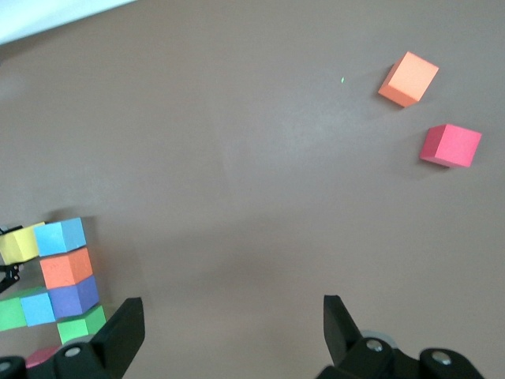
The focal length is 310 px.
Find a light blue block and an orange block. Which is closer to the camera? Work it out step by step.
Light blue block: pixel (60, 237), depth: about 58.2 cm
Orange block: pixel (411, 75), depth: about 51.2 cm
Depths: 51.2 < 58.2
Closer: orange block
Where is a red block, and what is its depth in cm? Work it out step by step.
Position in the image: (451, 145)
Endpoints: (444, 165), (456, 125)
Apparent size = sqrt((456 - 444)^2 + (165 - 125)^2) = 42 px
Real size: about 6.9 cm
Depth = focal length * real size / apparent size = 310 * 6.9 / 42 = 50.9 cm
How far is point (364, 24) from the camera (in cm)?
56.9
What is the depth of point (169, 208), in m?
0.629
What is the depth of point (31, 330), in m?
0.678
